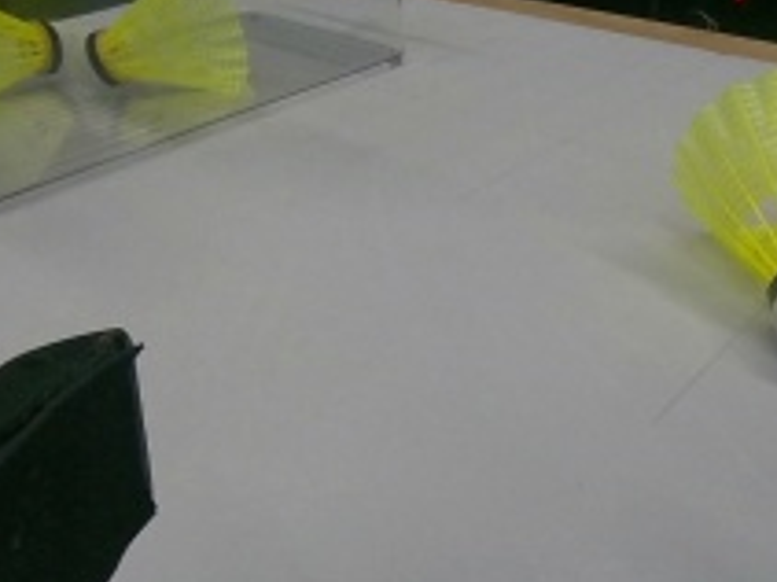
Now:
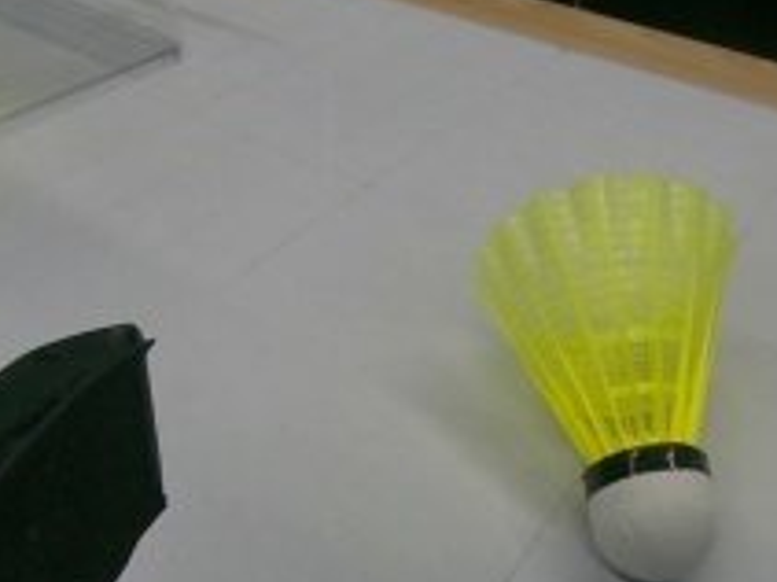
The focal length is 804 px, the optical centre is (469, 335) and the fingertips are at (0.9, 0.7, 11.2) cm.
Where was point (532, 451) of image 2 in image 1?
[720, 295]
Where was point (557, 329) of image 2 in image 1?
[746, 182]
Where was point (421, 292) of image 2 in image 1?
[619, 204]
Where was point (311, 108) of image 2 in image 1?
[513, 92]
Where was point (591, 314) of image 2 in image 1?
[773, 167]
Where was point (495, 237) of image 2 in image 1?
[694, 126]
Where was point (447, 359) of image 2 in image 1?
[646, 242]
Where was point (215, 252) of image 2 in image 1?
[449, 180]
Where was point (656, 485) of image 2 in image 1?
out of view
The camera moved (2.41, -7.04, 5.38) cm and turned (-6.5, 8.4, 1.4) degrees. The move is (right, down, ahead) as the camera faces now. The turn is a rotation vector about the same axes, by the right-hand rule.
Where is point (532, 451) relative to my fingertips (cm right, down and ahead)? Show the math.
Match in image 1: (720, 295)
Lens distortion: small
Corrected for the turn = (720, 295) rotated by (6.5, -8.4, -1.4) degrees = (595, 201)
Shift in y = 201 - 451 = -250 px
Pixels from centre = 201 - 335 = -134 px
Depth = (focal length × move down - pixels from centre × move ahead) / shift = (804 × (-7.04) - (-134) × 5.38) / (-250) = (-5660.16 - (-720.92)) / (-250) = -4939.24 / (-250) = 19.8 cm
Right of the camera = (x - centre x) × depth / focal length = (532 - 469) × 19.8 / 804 = 1.6 cm
Down from the camera = (y - centre y) × depth / focal length = (451 - 335) × 19.8 / 804 = 2.9 cm
Offset = (right, down, depth) - fingertips = (1.6, 2.9, 19.8) - (0.9, 0.7, 11.2) = (0.7, 2.2, 8.6) cm
Between the fingers? no
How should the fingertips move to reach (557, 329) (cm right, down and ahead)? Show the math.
Match in image 1: (746, 182)
Lens distortion: small
Corrected for the turn = (746, 182) rotated by (6.5, -8.4, -1.4) degrees = (621, 87)
Shift in y = 87 - 329 = -242 px
Pixels from centre = 87 - 335 = -248 px
Depth = (focal length × move down - pixels from centre × move ahead) / shift = (804 × (-7.04) - (-248) × 5.38) / (-242) = (-5660.16 - (-1334.24)) / (-242) = -4325.92 / (-242) = 17.9 cm
Right of the camera = (x - centre x) × depth / focal length = (557 - 469) × 17.9 / 804 = 2.0 cm
Down from the camera = (y - centre y) × depth / focal length = (329 - 335) × 17.9 / 804 = -0.1 cm
Offset = (right, down, depth) - fingertips = (2.0, -0.1, 17.9) - (0.9, 0.7, 11.2) = (1.1, -0.8, 6.7) cm
Between the fingers? no
